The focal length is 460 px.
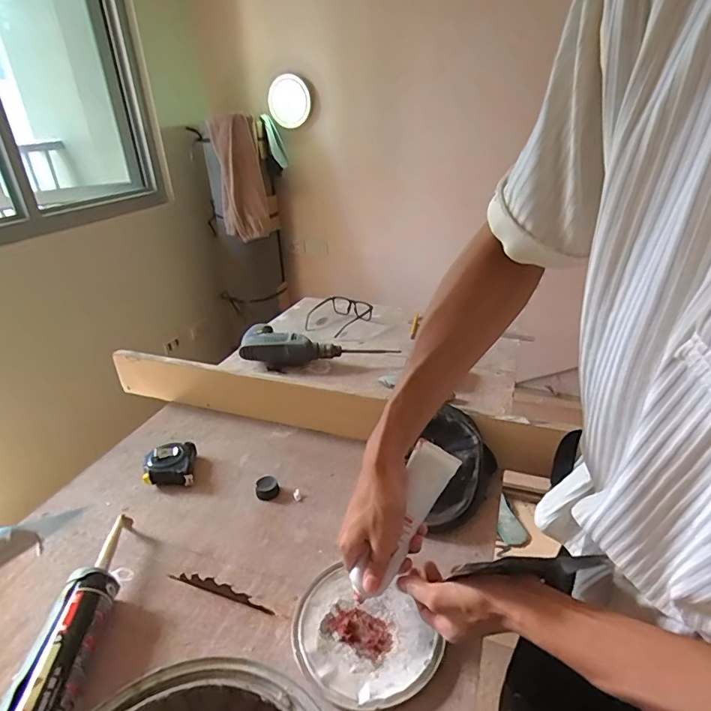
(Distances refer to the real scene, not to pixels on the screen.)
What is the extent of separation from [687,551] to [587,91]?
291 mm

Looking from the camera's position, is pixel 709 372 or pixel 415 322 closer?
pixel 709 372

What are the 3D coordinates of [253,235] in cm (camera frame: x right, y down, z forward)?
(-44.0, -51.8, 201.0)

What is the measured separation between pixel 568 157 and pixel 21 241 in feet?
5.830

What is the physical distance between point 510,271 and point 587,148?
0.417 ft

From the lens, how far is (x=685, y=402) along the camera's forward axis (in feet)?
0.830

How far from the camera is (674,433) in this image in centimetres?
26.1

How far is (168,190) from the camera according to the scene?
1986 millimetres

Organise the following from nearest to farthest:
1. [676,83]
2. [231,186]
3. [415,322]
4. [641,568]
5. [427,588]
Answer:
[676,83]
[641,568]
[427,588]
[415,322]
[231,186]

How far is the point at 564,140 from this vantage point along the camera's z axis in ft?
1.037

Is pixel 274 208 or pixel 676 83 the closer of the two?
pixel 676 83

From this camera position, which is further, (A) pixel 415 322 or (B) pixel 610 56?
(A) pixel 415 322

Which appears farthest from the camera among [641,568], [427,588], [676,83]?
[427,588]

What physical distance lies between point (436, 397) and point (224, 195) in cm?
170.7

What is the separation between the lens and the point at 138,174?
6.280ft

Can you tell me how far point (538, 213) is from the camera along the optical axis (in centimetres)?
35.3

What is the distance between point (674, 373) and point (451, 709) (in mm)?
357

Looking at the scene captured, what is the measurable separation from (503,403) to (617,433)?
48.3cm

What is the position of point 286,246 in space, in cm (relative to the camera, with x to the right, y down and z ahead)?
(-32.4, -50.9, 216.8)

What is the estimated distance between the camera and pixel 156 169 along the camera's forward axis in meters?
1.953

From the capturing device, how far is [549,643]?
0.347 metres

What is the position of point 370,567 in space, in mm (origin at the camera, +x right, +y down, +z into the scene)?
(14, 206, 452)

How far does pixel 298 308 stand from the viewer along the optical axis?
118.9 centimetres
